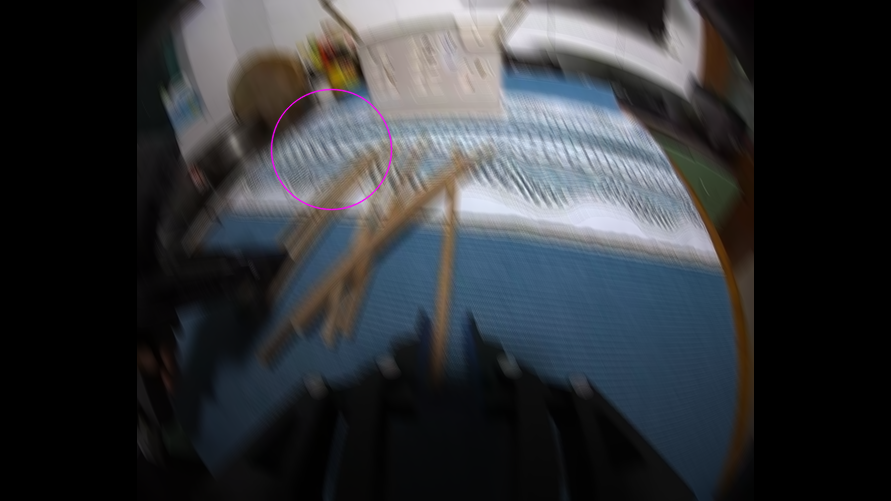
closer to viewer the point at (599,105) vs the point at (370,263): point at (370,263)
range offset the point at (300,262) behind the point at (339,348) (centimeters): 4.2
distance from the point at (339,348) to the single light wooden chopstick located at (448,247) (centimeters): 9.7
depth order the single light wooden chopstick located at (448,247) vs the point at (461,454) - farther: single light wooden chopstick located at (448,247)
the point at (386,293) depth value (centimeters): 14.7
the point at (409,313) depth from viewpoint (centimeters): 13.8
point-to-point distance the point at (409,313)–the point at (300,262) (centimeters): 10.8
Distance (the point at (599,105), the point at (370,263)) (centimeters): 49.6
